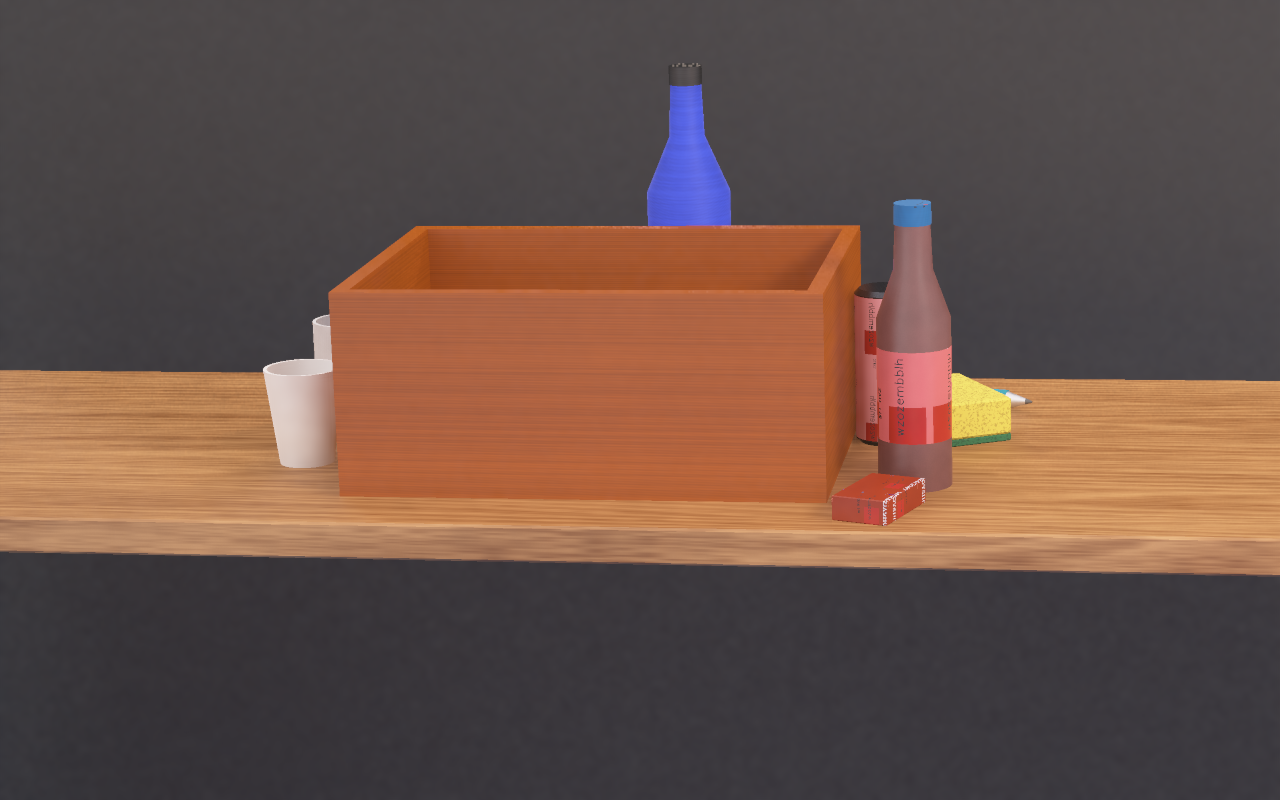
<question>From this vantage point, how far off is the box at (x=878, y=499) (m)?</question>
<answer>about 2.37 metres</answer>
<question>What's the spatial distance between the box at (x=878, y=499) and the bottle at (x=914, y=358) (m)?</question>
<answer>about 0.13 metres</answer>
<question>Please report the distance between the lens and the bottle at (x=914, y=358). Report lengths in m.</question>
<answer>about 2.44 metres</answer>
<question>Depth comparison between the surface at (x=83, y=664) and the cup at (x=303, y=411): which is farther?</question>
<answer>the surface at (x=83, y=664)</answer>
